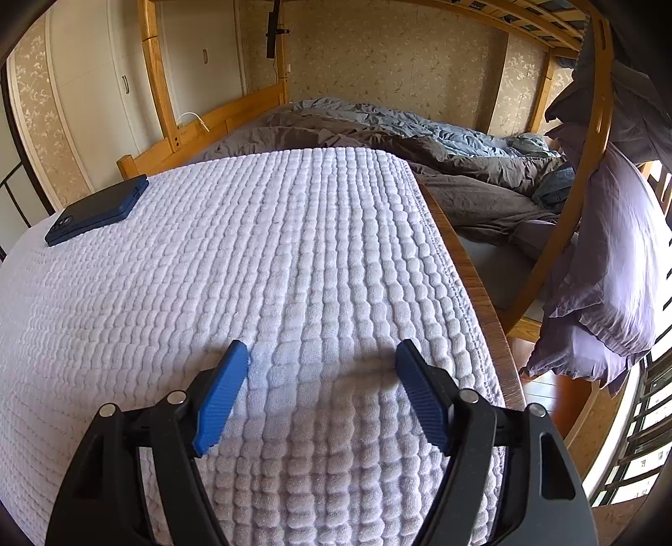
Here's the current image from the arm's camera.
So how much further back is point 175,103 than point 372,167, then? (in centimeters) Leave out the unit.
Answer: 102.8
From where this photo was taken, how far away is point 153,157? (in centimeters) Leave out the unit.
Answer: 91.6
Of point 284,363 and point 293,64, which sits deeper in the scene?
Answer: point 293,64
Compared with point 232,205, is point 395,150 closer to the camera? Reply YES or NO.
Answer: NO
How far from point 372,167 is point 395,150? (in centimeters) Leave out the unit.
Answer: 95.6
